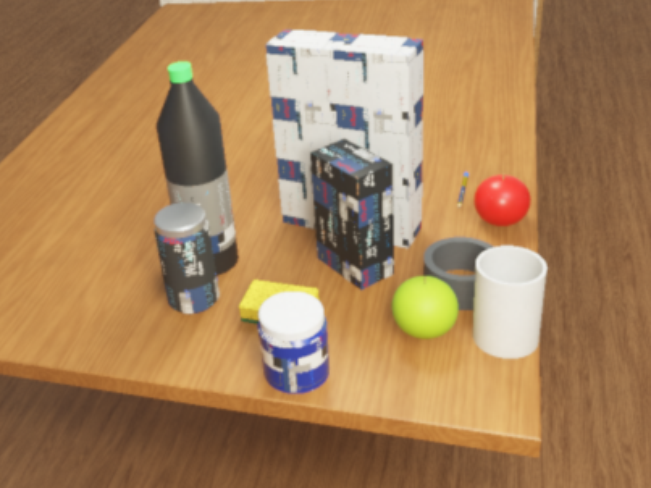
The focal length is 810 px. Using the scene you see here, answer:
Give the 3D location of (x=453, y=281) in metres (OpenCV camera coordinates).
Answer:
(0.158, 0.047, 1.069)

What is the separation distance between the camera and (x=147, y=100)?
5.575 ft

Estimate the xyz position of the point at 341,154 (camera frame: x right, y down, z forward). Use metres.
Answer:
(0.021, -0.119, 1.085)

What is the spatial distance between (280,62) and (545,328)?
114.9 cm

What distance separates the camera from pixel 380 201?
3.528ft

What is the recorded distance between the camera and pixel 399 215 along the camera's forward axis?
3.877 feet

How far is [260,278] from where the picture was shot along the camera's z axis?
3.818 feet

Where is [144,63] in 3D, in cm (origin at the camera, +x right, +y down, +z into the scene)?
(-42.7, -43.0, 187.8)

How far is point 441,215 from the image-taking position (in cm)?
127.5

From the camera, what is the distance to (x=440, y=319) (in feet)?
3.304

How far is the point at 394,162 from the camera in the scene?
1135 millimetres

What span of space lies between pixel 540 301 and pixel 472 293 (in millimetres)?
107

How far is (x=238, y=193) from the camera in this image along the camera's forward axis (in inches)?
53.62

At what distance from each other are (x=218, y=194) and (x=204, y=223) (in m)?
0.074

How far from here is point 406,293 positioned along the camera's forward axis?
1.018 m

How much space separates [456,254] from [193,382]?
401mm
